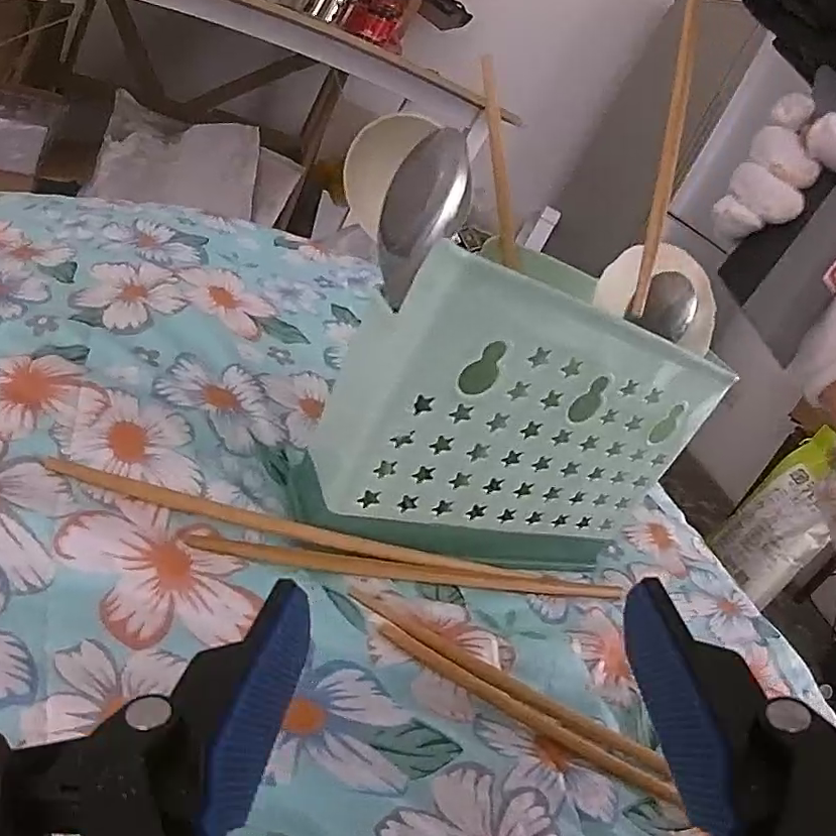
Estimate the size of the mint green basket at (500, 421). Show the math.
True size ≈ 14.9 cm
Opposite edges: (456, 556), (582, 273)
Size in pixels = √((582 − 456)² + (556 − 273)²) = 310 px
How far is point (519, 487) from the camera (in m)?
0.279
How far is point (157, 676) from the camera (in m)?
0.155
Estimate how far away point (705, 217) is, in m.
1.879
